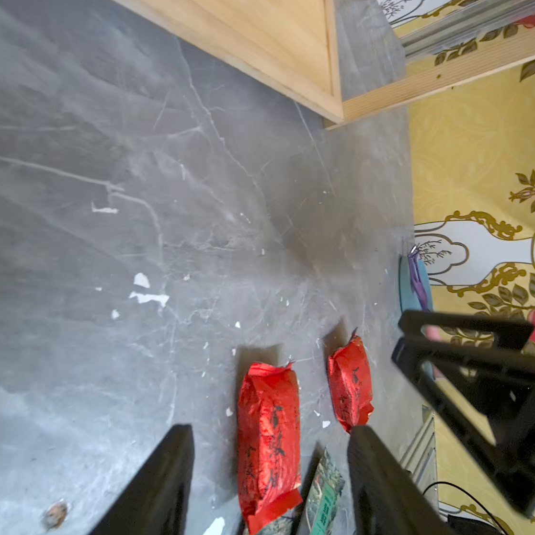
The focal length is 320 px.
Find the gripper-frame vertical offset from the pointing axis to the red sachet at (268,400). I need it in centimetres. 9.1cm down
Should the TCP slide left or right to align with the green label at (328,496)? Right
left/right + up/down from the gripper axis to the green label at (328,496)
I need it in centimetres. 6.1cm to the right, then 24.3cm down
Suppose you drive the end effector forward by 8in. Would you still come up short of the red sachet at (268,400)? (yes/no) No
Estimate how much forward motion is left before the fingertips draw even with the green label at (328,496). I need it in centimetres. ~11.9cm
